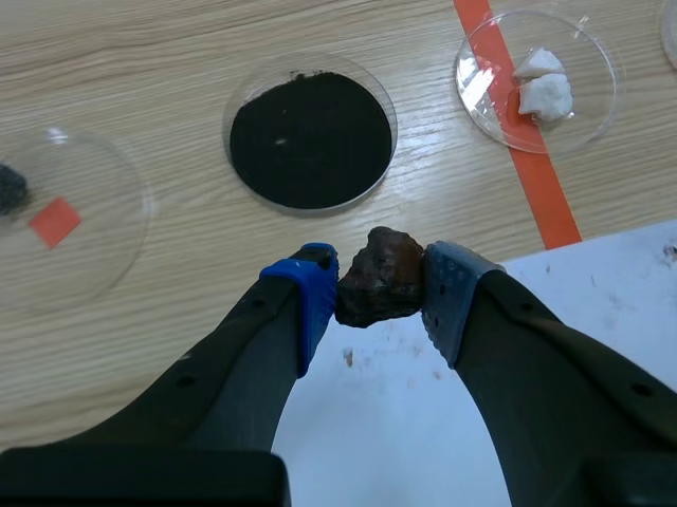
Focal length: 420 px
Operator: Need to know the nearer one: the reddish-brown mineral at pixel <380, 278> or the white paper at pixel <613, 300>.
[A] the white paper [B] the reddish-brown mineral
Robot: B
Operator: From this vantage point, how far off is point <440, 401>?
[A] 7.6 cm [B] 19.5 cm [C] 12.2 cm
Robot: B
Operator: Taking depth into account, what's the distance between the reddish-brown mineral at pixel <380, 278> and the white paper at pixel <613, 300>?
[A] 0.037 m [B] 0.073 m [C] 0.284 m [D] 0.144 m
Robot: D
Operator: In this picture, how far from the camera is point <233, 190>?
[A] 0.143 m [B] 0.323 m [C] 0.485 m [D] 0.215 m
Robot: D
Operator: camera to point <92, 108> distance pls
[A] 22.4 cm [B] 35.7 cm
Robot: A
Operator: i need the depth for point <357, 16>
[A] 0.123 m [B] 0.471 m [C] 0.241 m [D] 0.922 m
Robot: C
